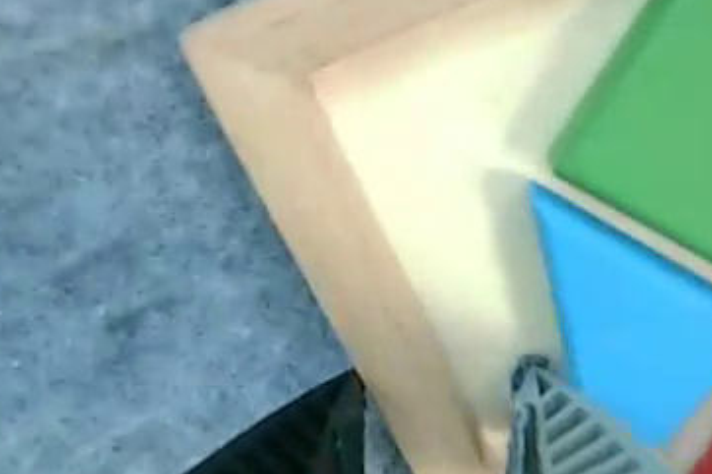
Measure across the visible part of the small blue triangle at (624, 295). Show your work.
Real size ≈ 2.0 cm
Edge pixels: (572, 378), (653, 251)
Apparent size = √((653 − 572)² + (378 − 251)²) = 151 px
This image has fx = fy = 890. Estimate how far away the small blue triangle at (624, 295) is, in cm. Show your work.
Depth = focal length × real size / apparent size = 890 × 2.0 / 151 = 11.8 cm
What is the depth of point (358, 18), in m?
0.10
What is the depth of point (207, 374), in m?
0.13
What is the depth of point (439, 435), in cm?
12.1
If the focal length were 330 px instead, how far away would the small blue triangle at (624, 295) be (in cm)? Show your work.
Depth = focal length × real size / apparent size = 330 × 2.0 / 151 = 4.4 cm
